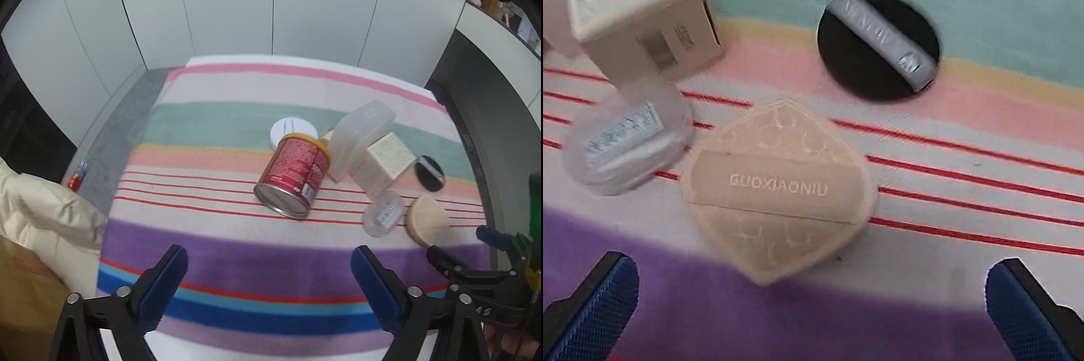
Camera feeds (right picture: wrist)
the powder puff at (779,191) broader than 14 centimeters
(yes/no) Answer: No.
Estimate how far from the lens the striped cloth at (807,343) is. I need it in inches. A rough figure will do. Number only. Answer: 5
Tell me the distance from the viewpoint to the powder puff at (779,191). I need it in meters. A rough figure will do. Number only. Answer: 0.14
